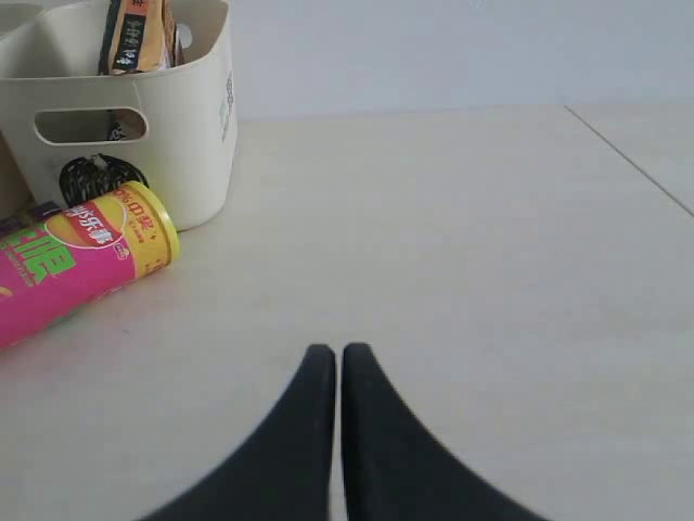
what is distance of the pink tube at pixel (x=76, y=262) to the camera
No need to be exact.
It's 14 in away.
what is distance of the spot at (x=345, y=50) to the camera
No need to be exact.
It's 24 in away.
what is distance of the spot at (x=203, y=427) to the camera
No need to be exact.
It's 12 in away.
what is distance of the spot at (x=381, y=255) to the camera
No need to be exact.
It's 17 in away.
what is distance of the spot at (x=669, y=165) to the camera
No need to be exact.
It's 22 in away.
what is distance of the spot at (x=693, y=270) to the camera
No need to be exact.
It's 16 in away.
